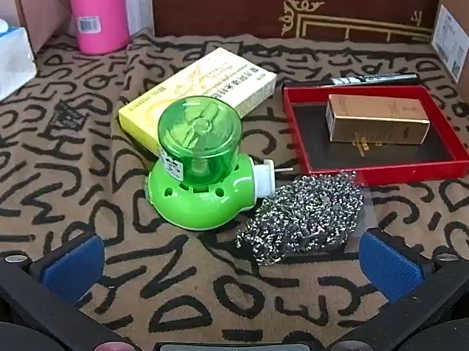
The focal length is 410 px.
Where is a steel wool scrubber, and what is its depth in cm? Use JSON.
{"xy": [301, 220], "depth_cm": 23.1}
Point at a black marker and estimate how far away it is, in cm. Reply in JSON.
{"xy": [374, 80], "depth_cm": 35.8}
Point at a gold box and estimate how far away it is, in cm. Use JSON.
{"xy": [378, 120], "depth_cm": 30.1}
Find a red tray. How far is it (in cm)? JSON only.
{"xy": [455, 168], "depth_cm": 28.0}
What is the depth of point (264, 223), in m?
0.232
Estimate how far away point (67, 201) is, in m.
0.274
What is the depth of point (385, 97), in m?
0.320
